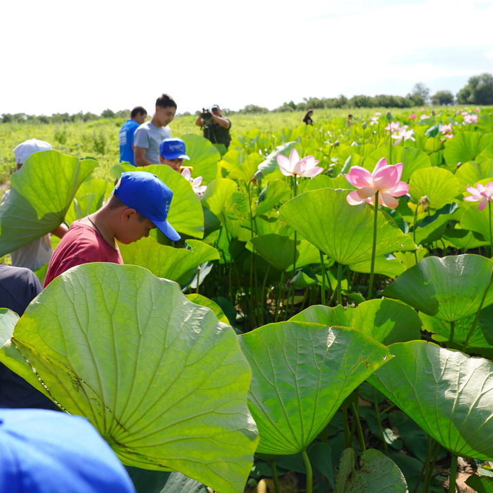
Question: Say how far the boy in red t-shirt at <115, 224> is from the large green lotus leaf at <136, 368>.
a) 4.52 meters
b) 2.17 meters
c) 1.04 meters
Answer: c) 1.04 meters

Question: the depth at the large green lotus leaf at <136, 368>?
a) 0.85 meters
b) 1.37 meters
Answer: b) 1.37 meters

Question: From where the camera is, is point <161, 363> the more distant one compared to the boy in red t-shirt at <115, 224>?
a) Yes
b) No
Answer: b) No

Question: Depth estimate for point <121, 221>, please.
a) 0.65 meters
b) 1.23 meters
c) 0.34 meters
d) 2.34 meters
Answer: d) 2.34 meters

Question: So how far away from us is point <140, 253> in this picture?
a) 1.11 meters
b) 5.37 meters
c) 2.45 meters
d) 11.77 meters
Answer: c) 2.45 meters

